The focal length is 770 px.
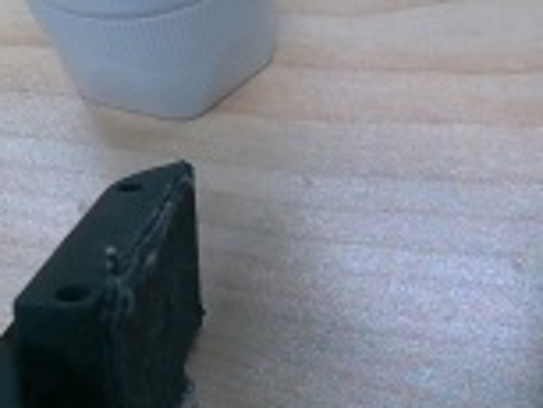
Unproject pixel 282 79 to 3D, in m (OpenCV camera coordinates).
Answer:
(0.002, -0.021, 0.128)

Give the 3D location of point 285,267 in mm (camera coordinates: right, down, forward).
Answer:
(2, 9, 112)

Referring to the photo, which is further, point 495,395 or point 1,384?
point 495,395

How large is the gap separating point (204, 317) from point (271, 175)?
0.02 m

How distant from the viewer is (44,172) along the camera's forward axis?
0.12 m

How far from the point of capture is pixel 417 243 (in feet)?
0.37

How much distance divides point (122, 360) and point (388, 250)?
0.173 feet

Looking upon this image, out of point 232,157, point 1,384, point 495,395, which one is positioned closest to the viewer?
point 1,384

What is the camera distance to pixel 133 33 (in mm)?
106

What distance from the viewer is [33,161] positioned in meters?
0.12

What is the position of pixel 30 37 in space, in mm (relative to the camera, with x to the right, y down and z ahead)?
(-41, -29, 136)

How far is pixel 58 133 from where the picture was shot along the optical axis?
126 millimetres

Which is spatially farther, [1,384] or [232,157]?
[232,157]

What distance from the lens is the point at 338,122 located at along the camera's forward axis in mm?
123

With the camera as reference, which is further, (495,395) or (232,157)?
(232,157)

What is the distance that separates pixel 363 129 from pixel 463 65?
0.070ft

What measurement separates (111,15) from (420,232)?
0.05 m

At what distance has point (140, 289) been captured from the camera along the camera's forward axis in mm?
74

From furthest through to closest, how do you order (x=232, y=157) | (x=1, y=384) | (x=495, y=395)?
(x=232, y=157)
(x=495, y=395)
(x=1, y=384)

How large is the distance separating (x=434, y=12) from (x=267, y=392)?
0.235 feet

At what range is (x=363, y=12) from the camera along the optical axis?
0.13 meters

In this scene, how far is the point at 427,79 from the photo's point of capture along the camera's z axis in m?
0.13
